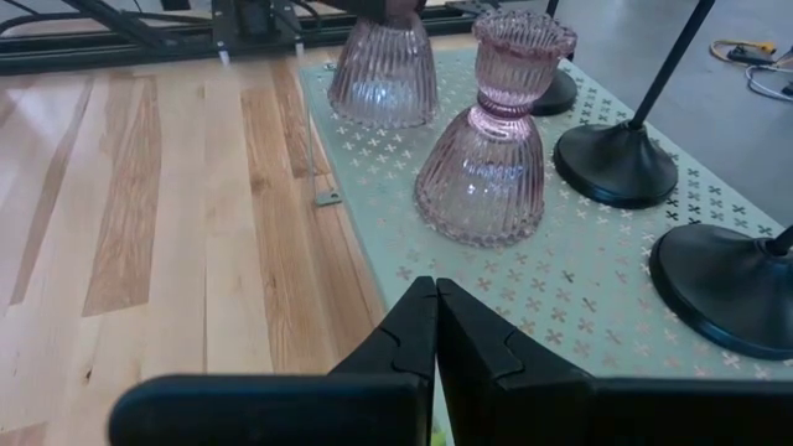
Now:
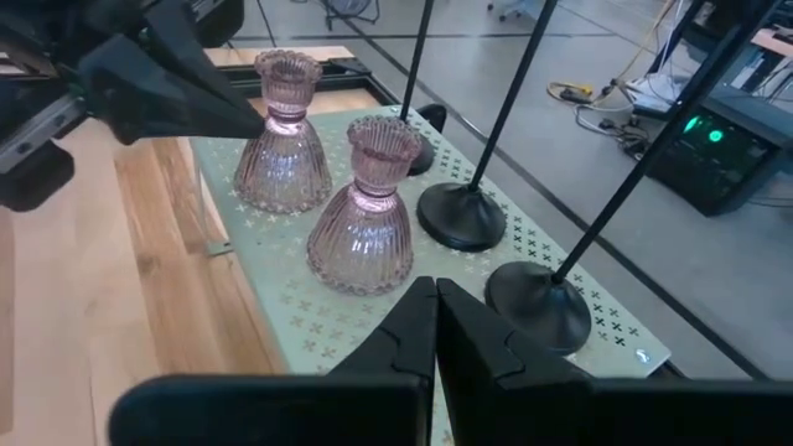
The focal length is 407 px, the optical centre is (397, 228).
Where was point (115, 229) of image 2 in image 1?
[236, 153]
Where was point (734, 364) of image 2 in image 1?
out of view
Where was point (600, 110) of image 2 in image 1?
[785, 72]
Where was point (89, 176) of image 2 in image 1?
[220, 109]
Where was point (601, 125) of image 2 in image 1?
[785, 91]
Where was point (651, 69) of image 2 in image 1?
out of view
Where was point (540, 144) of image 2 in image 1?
[693, 113]
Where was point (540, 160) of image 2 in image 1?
[691, 132]
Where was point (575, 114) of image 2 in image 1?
[747, 78]
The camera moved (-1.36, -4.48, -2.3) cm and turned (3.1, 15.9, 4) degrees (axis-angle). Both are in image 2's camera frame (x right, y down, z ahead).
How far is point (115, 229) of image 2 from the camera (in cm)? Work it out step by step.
Match in image 1: (236, 153)
Lens distortion: small
Without the rotation = (236, 153) rotated by (-3.1, -15.9, -4) degrees = (82, 182)
Parallax in y = 182 − 229 = -47 px
Pixels from centre = 182 − 228 = -46 px
Depth = (focal length × move down − pixels from centre × move ahead) / parallax = (407 × (-4.48) − (-46) × (-2.3)) / (-47) = (-1823.36 − 105.8) / (-47) = -1929.16 / (-47) = 41.0 cm
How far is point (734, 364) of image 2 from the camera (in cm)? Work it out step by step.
Match in image 1: out of view, so can't triangulate
Depth by eye ≈ 160.2 cm
